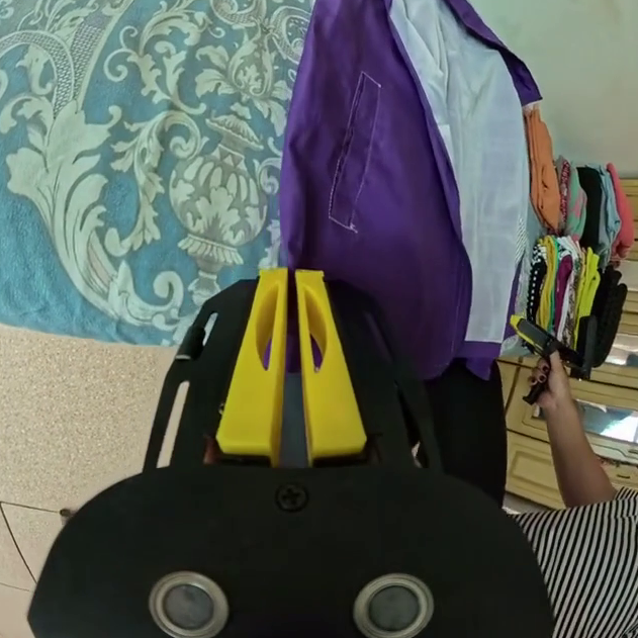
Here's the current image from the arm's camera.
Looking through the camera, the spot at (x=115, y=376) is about 77 cm away.
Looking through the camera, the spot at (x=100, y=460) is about 77 cm away.
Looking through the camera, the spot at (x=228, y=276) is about 23 cm away.
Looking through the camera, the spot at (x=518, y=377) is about 188 cm away.
